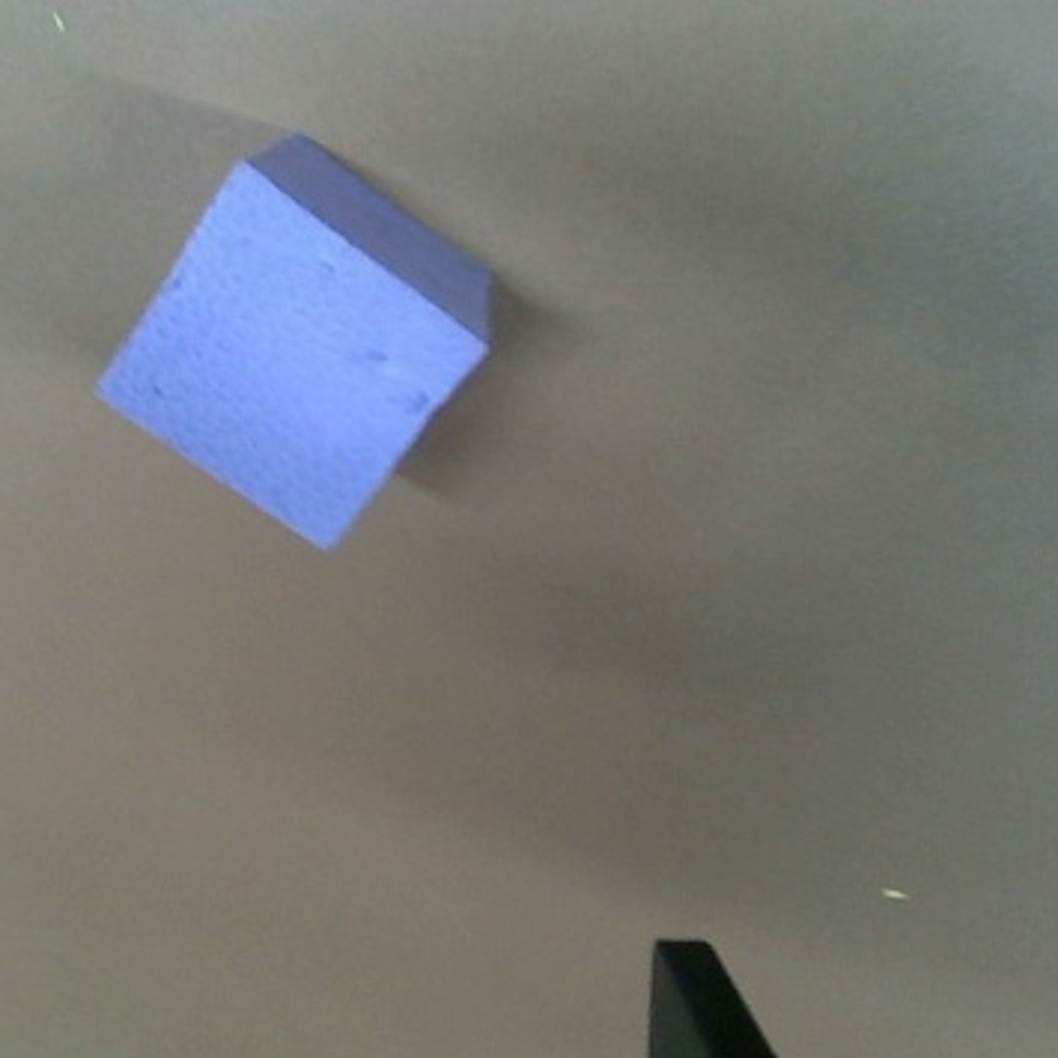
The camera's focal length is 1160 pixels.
Prompt: To pick up the purple-blue block, how wide is it across, in centimetres? A rough figure will do.
Response: approx. 6 cm

Prompt: Where along the depth axis is the purple-blue block, counting from the camera, in centimetres? A rough figure will do.
Response: approx. 23 cm

